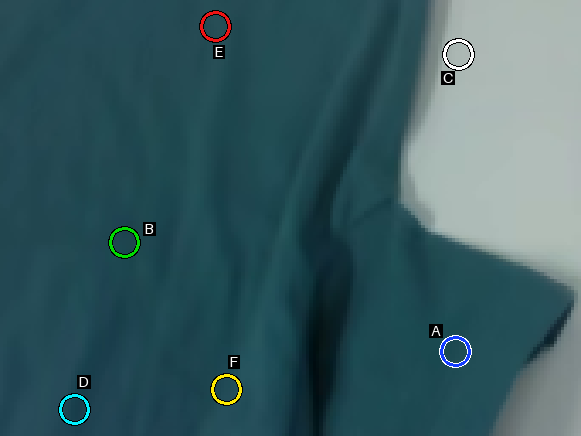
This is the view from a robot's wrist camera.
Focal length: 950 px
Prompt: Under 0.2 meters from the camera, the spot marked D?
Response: Nope.

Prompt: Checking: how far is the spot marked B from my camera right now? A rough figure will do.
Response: Around 0.36 meters.

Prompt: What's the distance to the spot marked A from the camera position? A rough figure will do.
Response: Around 0.30 meters.

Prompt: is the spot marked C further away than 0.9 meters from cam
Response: Nope.

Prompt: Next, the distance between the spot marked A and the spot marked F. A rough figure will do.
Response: Around 0.08 meters.

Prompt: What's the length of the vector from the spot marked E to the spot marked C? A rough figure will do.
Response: Around 0.10 meters.

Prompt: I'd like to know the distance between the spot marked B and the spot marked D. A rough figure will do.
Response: Around 0.06 meters.

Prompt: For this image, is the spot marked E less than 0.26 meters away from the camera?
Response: Nope.

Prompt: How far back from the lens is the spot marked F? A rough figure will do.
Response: Around 0.32 meters.

